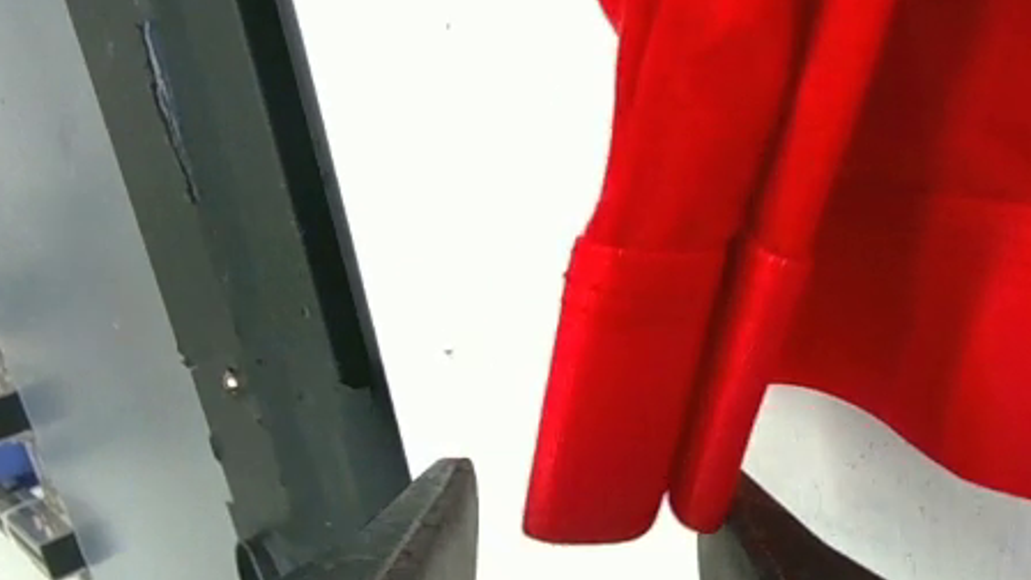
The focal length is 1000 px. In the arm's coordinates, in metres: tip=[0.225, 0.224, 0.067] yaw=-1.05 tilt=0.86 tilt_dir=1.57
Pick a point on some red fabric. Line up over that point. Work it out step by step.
Red fabric: at (988, 24)
Where the gripper would land: (793, 372)
Gap right in the image ≈ 0.034 m
Gap up in the image ≈ 0.067 m
Image right, in the arm's axes = (cos(yaw), sin(yaw)) = (cos(-1.05), sin(-1.05)) = (0.498, -0.867)
Image up, in the arm's axes = (-sin(yaw), cos(yaw)) = (0.867, 0.498)
Move = gap right * image right + gap up * image up = 0.034 * (0.498, -0.867) + 0.067 * (0.867, 0.498) = (0.075, 0.004) m
Target = tip + move = (0.225, 0.224) + (0.075, 0.004) = (0.300, 0.228) m
Distance to move = sqrt(0.075^2 + 0.004^2) = 0.075 m
Lined up already (within 0.02 m)? 0.075 >= 0.02, so no
